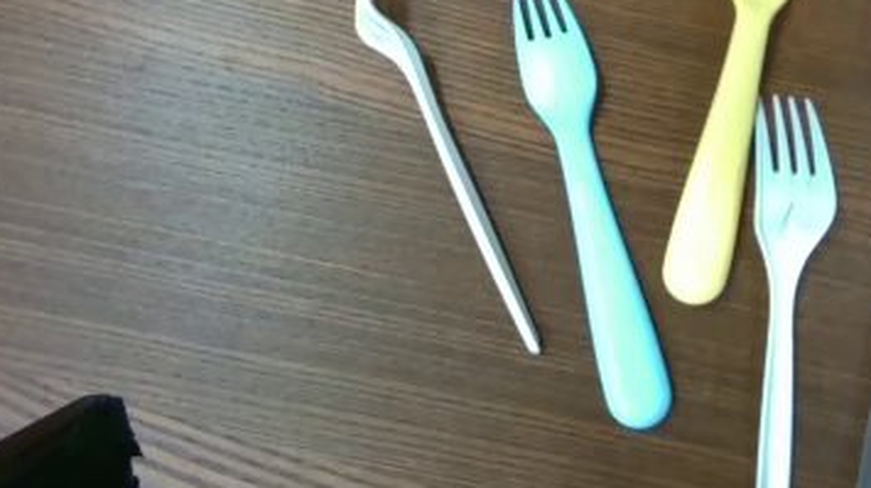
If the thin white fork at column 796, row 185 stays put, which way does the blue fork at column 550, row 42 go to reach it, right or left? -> Right.
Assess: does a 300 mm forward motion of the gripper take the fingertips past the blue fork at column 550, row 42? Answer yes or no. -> Yes.
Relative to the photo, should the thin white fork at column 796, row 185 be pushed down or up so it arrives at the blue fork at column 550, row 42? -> Up.
